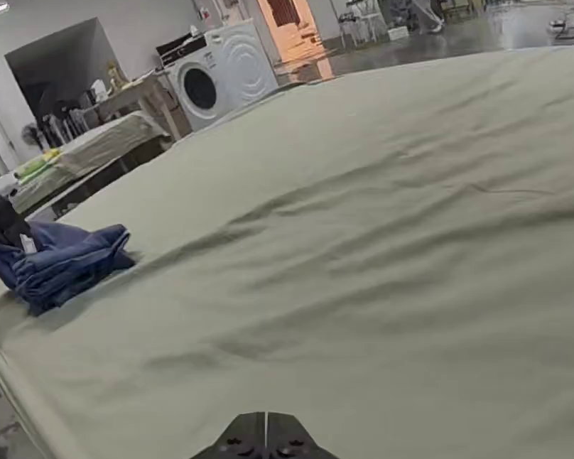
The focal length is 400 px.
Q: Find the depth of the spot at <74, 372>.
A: 30.5 cm
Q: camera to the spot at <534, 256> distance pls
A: 24.8 cm
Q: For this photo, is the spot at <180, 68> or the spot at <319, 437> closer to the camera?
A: The spot at <319, 437>
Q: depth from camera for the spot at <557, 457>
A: 13.2 cm
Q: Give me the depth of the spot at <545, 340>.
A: 18.8 cm
